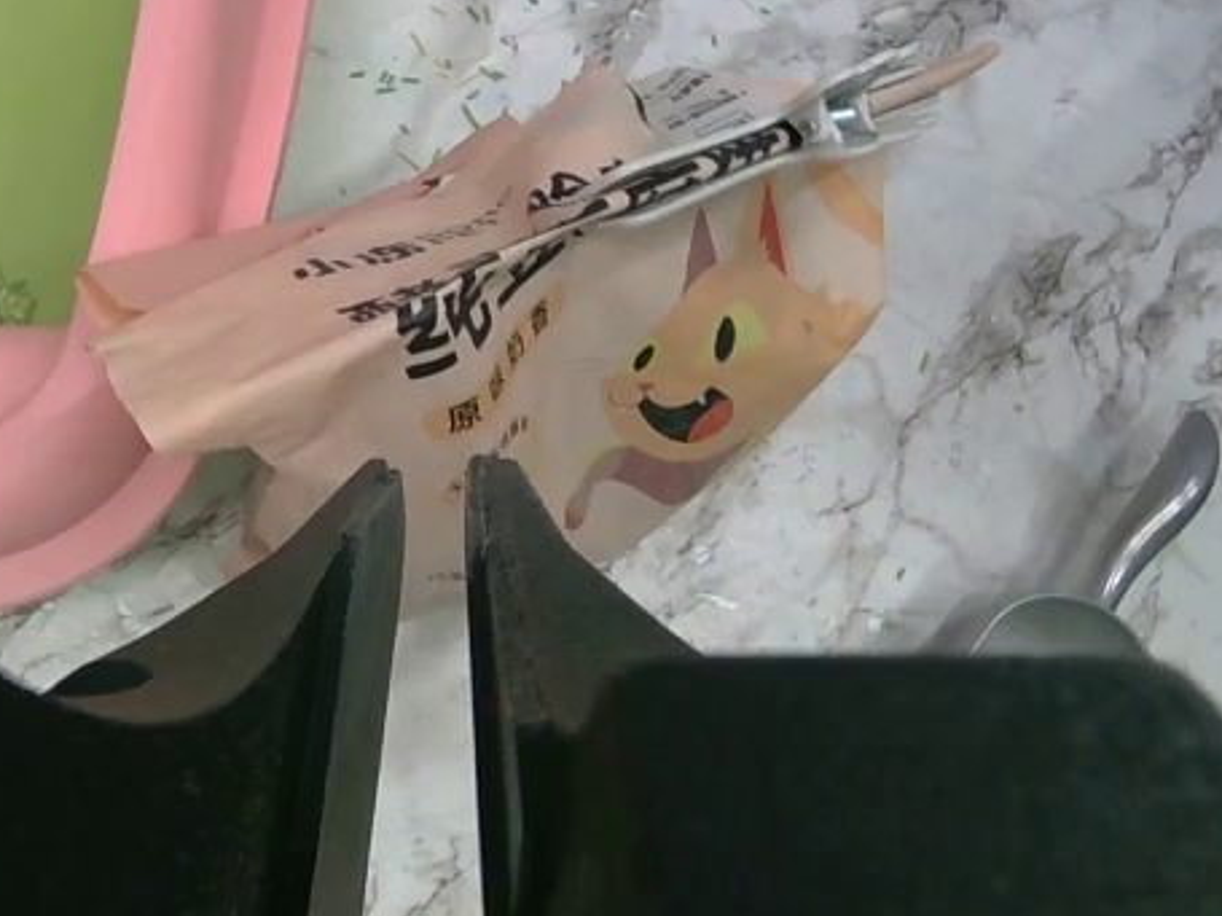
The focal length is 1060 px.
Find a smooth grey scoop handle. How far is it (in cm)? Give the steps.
Location: (1177, 484)
Edges: (1099, 601), (1216, 427)
Size in pixels = sqrt((1216 - 1099)^2 + (601 - 427)^2) = 210 px
True size: about 8.2 cm
Depth = focal length * true size / size in pixels = 1060 * 8.2 / 210 = 41.4 cm
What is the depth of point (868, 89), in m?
0.290
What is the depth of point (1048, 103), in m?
0.473
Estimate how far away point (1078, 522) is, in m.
0.427
